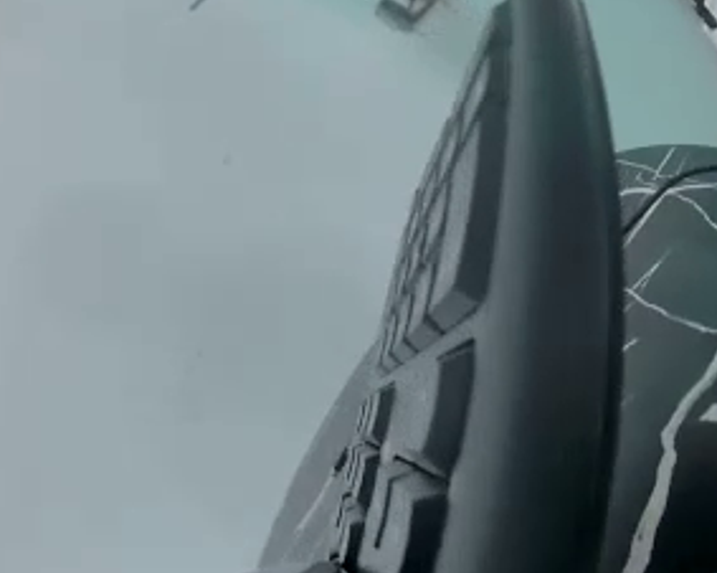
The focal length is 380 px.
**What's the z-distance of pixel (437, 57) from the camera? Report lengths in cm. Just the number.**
75.1

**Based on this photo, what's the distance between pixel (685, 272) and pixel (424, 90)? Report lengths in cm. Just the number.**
71.9

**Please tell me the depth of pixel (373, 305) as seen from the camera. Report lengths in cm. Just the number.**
75.4

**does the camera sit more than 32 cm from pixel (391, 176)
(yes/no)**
yes

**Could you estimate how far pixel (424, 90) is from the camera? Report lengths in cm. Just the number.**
77.9

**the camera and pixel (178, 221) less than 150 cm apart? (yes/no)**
yes

